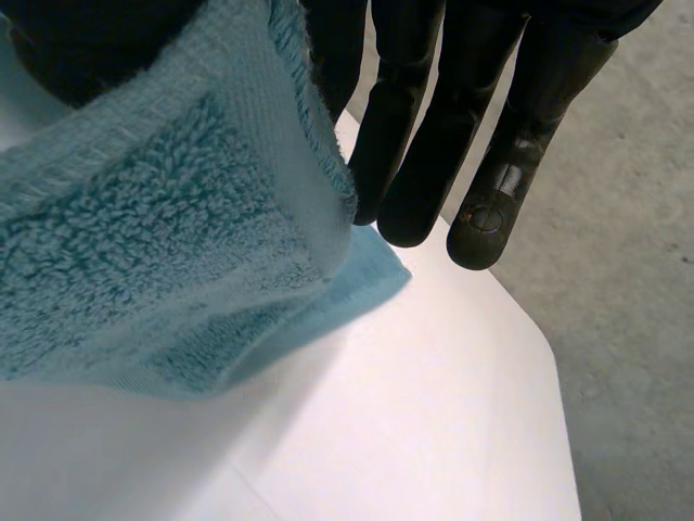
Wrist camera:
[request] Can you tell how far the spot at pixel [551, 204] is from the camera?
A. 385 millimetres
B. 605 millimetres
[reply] B
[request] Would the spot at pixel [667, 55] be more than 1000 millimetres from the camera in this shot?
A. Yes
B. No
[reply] B
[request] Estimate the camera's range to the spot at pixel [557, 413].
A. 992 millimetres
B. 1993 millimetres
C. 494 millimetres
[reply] C
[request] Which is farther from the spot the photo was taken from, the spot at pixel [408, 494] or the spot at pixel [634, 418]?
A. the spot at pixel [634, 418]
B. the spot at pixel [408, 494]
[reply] A
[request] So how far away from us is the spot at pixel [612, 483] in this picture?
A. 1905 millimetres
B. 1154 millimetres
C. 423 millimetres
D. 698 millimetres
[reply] D
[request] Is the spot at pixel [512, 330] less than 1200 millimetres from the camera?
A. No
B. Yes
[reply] B
